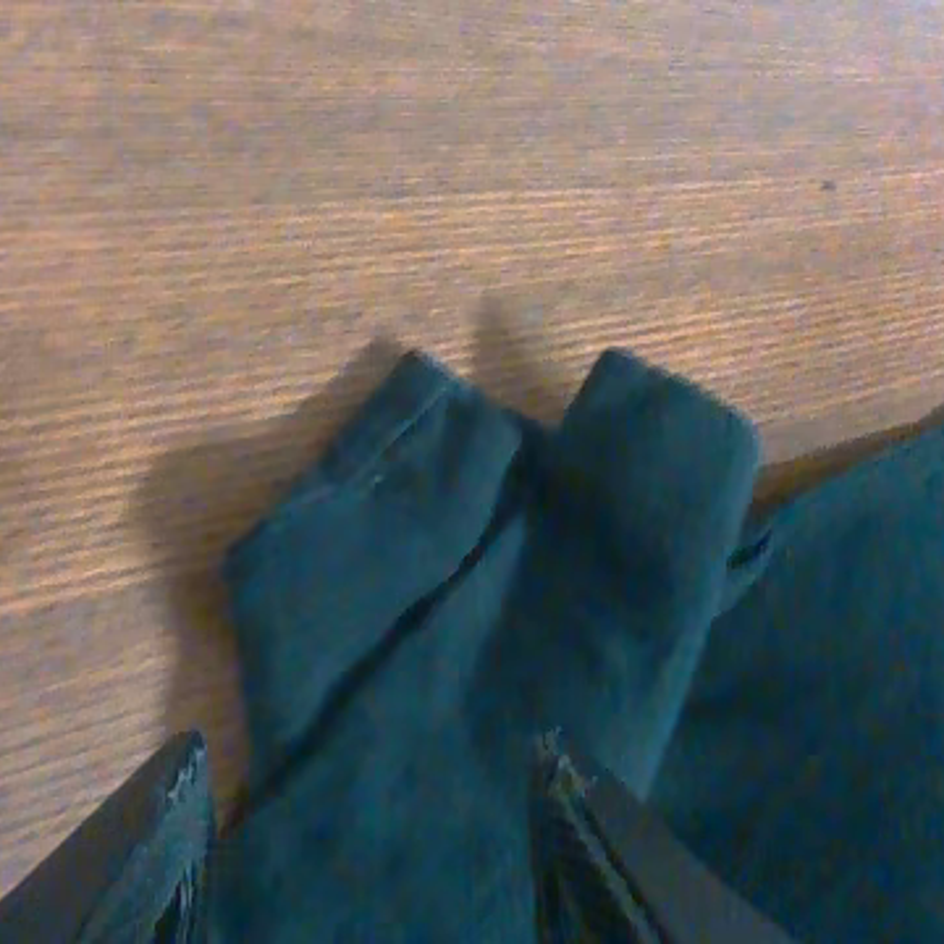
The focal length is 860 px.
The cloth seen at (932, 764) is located 17.8cm from the end effector's fingertips.
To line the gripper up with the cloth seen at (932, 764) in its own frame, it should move 13.5cm right and 8.1cm down.
